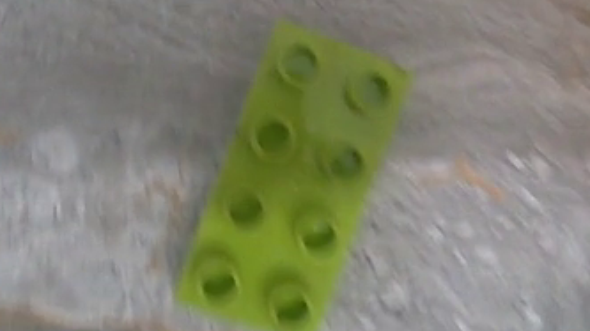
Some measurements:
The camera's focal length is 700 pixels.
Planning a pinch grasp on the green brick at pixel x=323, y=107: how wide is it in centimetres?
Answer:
Roughly 3.0 cm.
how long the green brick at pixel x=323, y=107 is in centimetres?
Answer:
Roughly 6.2 cm.
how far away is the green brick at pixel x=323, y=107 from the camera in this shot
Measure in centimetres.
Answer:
Roughly 14.7 cm.
